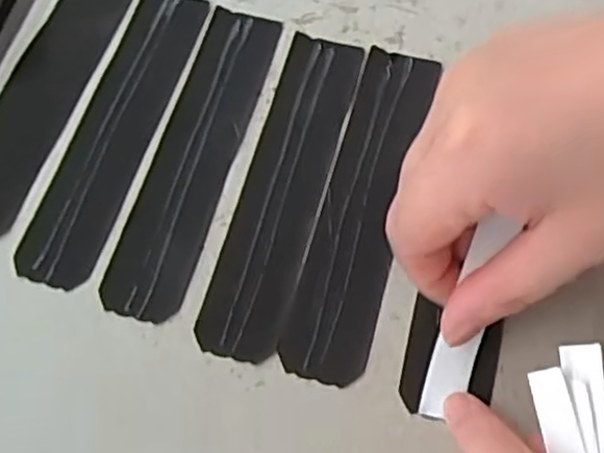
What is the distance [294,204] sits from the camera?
0.28m

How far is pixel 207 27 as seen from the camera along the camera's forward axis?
31.5 centimetres

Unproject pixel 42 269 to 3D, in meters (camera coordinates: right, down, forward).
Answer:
(-0.100, 0.016, 0.281)

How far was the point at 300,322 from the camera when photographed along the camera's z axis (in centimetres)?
26.5

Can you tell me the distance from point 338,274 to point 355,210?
27mm

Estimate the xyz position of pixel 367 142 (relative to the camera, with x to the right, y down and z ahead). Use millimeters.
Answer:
(26, -34, 291)

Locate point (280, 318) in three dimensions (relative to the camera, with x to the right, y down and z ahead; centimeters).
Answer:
(-0.8, 3.4, 26.6)

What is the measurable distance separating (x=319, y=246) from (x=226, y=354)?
0.05 metres

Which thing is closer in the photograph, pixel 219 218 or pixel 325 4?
pixel 219 218

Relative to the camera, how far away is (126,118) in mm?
300

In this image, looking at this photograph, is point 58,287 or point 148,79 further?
point 148,79

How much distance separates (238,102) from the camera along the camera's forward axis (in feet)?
0.99

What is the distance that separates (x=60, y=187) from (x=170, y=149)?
0.151ft

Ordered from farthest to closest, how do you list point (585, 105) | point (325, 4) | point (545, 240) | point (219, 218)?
point (325, 4) > point (219, 218) > point (545, 240) > point (585, 105)

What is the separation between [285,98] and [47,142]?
0.327ft

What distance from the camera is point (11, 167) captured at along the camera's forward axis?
11.63 inches

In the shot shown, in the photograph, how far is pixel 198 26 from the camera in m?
0.32

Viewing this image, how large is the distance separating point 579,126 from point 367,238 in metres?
0.10

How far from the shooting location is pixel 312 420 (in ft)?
0.83

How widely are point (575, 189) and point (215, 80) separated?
6.49 inches

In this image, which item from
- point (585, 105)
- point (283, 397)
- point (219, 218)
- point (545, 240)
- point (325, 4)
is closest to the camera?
point (585, 105)

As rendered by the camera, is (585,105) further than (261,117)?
No

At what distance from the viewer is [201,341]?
10.44 inches
